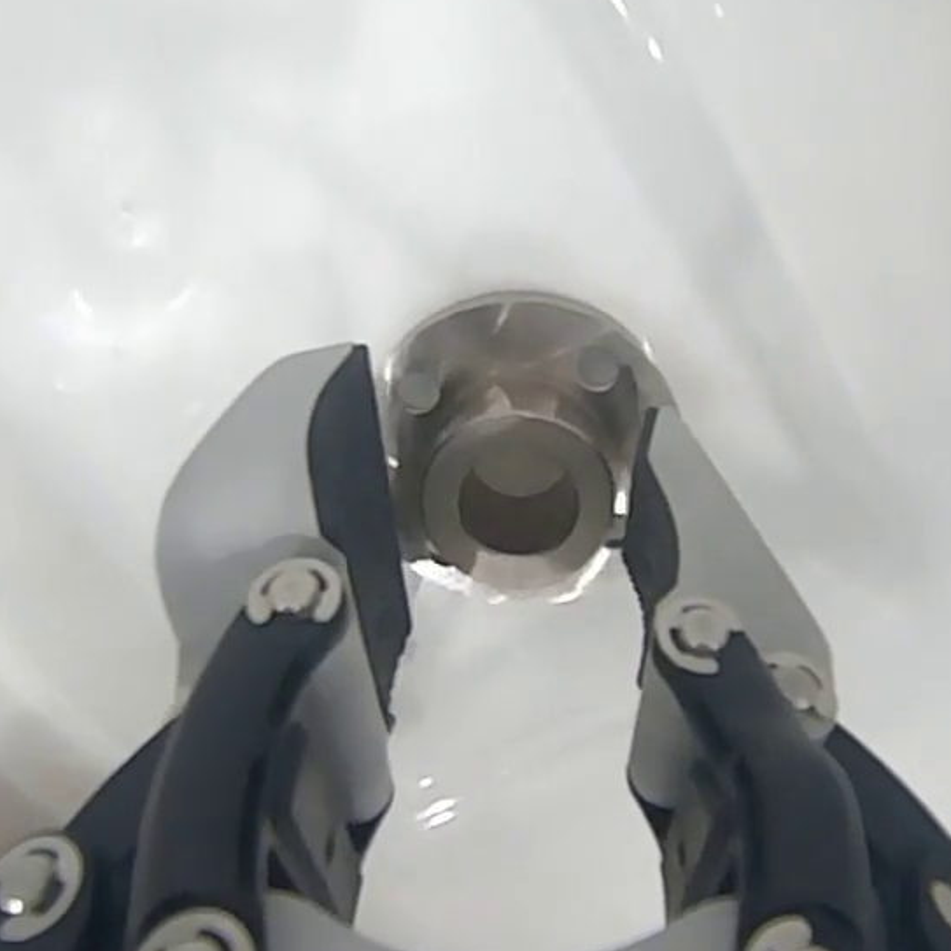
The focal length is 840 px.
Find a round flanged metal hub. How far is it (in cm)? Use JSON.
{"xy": [515, 401], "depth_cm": 13.7}
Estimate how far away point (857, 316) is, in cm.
14.5
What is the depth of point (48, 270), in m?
0.15
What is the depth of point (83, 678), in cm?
17.4
